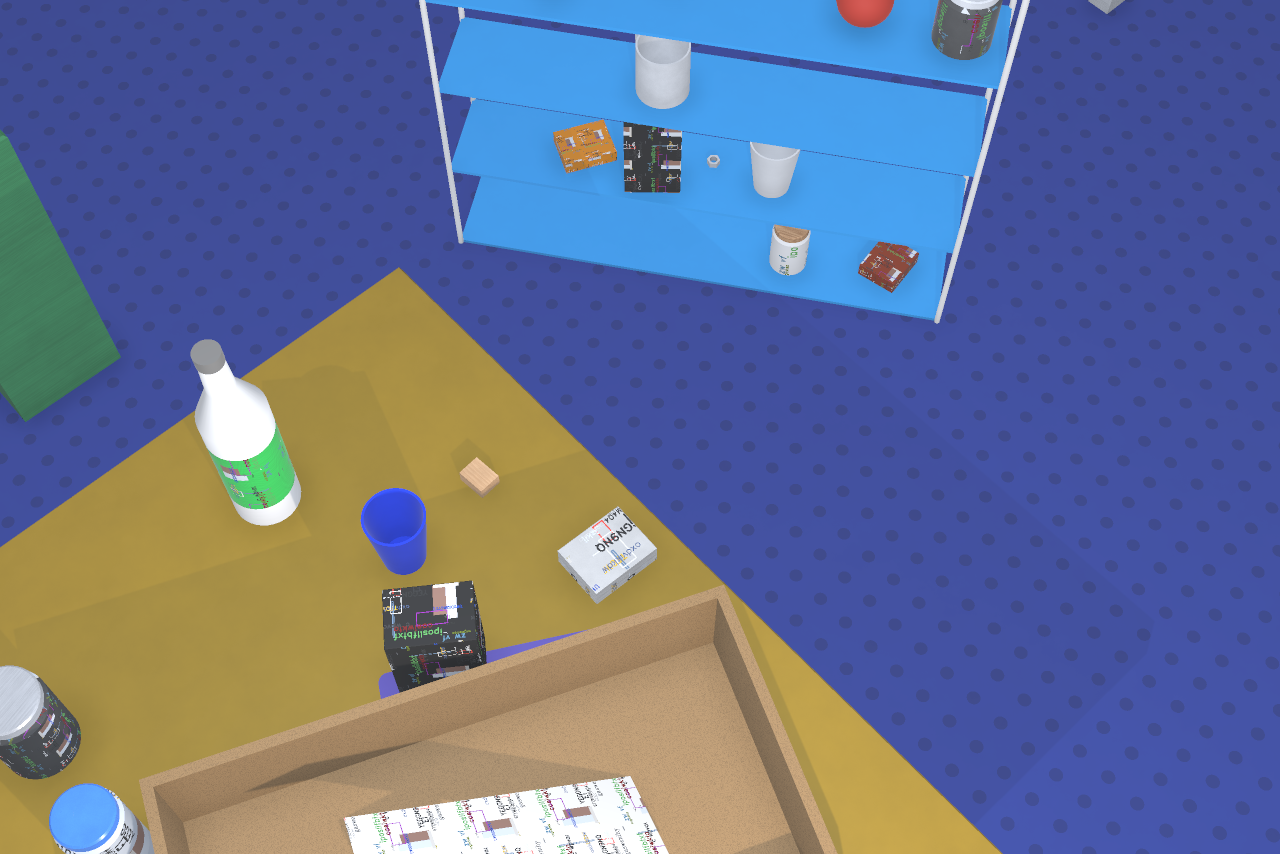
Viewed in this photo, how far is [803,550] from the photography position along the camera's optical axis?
2.64 metres

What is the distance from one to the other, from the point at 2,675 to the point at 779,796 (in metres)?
0.78

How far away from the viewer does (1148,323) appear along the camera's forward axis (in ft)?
9.38

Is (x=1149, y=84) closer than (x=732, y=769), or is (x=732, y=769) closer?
(x=732, y=769)

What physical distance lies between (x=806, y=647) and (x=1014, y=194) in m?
0.98

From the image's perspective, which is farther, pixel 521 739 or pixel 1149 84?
pixel 1149 84

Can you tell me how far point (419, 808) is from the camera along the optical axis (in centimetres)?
160.5

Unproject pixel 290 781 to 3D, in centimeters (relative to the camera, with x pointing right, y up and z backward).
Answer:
(-35.7, -36.2, -167.5)

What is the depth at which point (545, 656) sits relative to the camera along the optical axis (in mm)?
1633

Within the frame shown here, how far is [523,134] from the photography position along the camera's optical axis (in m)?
2.81

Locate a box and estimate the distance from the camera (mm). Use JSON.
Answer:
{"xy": [607, 554], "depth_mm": 1787}

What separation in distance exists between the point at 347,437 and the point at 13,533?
1037 millimetres

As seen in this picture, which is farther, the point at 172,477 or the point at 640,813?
the point at 172,477

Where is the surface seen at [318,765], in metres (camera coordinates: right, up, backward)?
(-0.326, -0.344, -1.665)

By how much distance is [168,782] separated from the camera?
1569 mm

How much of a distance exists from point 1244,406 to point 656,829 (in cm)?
158.7

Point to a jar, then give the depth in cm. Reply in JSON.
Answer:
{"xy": [97, 823], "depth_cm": 151.7}

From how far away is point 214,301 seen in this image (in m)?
2.89

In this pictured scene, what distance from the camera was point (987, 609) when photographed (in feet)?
8.50
